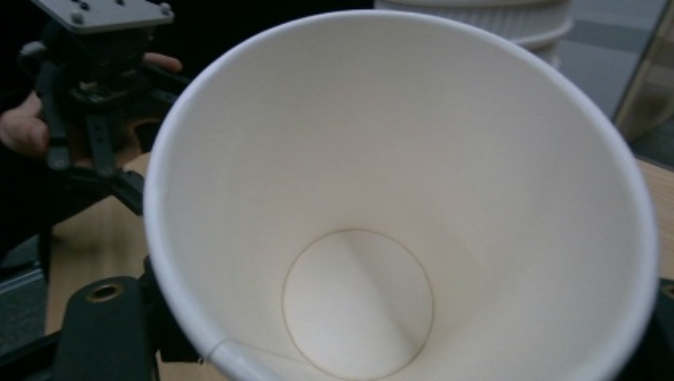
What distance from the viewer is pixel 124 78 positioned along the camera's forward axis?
0.785ft

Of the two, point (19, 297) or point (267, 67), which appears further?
point (19, 297)

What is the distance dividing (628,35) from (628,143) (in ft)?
1.688

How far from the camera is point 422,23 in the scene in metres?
0.090

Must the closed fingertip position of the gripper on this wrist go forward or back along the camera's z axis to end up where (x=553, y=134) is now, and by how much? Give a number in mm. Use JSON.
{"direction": "back", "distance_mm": 32}

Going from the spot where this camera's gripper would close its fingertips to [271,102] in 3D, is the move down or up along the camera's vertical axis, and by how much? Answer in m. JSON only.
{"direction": "up", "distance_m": 0.030}

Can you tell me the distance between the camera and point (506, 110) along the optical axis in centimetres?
8.9

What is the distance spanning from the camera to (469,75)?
9.2 centimetres

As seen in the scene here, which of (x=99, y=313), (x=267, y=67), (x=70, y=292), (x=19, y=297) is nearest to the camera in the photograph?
(x=99, y=313)

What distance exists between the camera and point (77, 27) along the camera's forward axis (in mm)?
192

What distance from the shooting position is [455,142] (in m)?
0.102

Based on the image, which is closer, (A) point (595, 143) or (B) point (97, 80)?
(A) point (595, 143)

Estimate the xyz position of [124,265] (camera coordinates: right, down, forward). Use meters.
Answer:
(-0.202, 0.073, 0.328)

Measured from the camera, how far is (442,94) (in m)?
0.098

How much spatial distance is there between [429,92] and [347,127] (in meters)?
0.029

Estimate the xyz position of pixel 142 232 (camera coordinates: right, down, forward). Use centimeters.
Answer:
(-20.6, 4.5, 36.5)

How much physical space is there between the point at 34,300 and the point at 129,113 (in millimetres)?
1149

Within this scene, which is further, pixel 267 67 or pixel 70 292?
pixel 70 292

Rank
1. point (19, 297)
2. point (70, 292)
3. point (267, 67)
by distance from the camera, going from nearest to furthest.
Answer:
point (267, 67)
point (70, 292)
point (19, 297)

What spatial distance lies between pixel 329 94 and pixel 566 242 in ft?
0.232

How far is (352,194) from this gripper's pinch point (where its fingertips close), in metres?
0.027

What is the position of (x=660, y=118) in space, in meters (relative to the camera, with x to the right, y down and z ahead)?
(1.438, -0.319, 1.523)

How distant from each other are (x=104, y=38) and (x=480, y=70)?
0.226 m

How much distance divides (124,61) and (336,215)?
19.6 centimetres

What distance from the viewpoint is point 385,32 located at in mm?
92

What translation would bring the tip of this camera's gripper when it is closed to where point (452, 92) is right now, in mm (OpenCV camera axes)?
(24, -34, -16)

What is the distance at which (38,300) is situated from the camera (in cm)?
102.2
